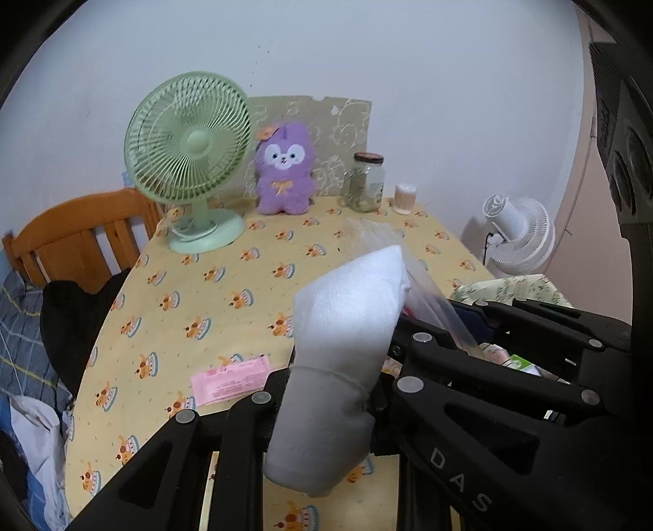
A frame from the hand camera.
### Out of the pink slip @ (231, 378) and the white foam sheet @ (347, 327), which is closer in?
That would be the white foam sheet.

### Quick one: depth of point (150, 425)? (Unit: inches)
7.2 in from the camera.

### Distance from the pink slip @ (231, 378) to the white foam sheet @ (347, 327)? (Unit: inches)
Around 8.9 in, point to point.

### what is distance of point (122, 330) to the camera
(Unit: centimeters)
Maybe 26.8 cm.

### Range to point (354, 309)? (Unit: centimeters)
Roughly 7.1 cm from the viewpoint.

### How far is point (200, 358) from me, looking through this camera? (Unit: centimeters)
About 26.1 cm from the camera.

